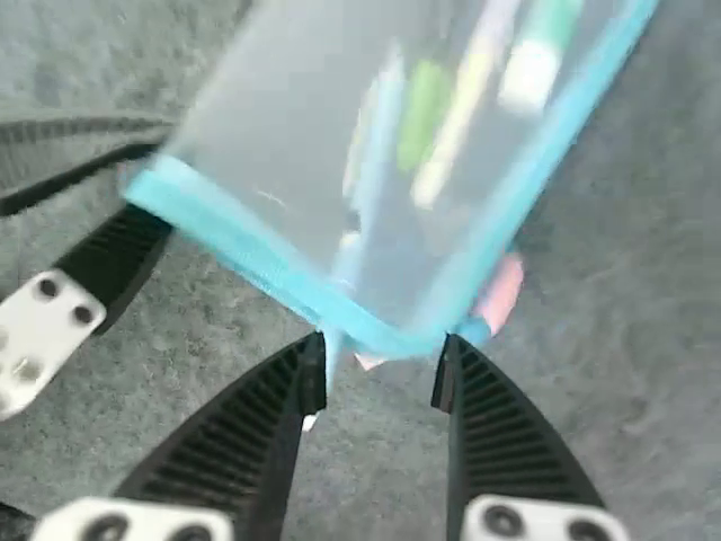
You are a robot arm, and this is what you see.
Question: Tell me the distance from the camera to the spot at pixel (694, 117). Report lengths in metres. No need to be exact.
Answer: Depth: 0.23 m.

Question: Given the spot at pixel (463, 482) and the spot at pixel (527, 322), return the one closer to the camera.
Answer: The spot at pixel (463, 482) is the nearer one.

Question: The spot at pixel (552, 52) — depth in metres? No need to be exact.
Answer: Around 0.22 m.

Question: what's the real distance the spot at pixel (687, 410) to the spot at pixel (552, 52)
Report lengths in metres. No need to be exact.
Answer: Roughly 0.20 m.

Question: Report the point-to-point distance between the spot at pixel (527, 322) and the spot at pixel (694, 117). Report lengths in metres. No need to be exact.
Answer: Just about 0.12 m.

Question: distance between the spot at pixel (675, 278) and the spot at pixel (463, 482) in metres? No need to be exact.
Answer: roughly 0.22 m

